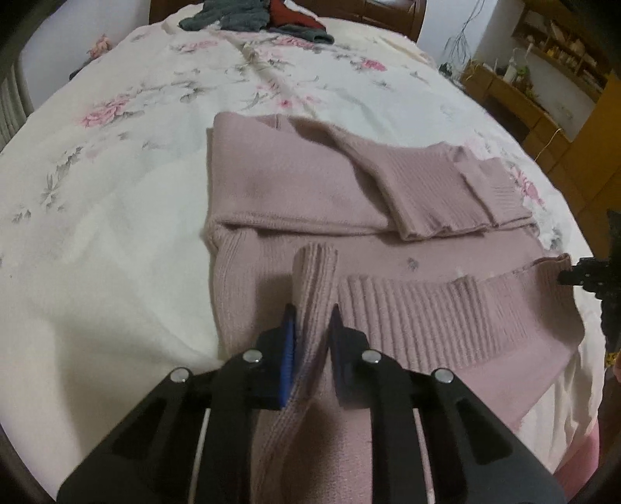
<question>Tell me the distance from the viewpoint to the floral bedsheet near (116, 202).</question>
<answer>About 5.8in</answer>
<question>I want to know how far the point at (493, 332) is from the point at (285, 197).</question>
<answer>About 8.4in</answer>
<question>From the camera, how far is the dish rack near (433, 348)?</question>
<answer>Not in frame</answer>
